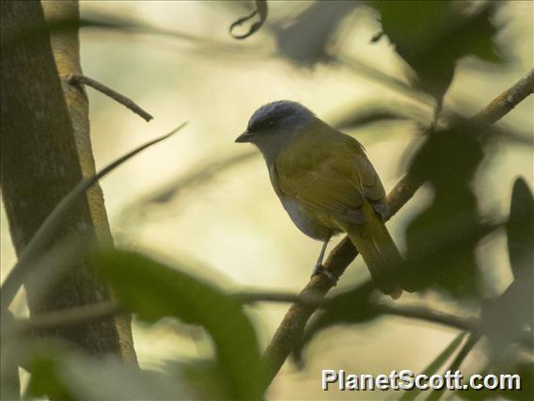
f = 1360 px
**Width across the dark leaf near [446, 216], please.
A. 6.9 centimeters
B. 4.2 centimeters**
B

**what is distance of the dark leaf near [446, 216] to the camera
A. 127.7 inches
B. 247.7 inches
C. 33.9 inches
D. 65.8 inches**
C

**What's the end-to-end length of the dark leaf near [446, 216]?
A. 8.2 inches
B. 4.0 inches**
B

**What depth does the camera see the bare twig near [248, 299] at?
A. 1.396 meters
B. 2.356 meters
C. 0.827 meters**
C

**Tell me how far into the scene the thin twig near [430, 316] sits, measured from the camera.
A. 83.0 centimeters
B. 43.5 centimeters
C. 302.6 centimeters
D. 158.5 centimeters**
A

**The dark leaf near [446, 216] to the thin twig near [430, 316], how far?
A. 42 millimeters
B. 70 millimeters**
B

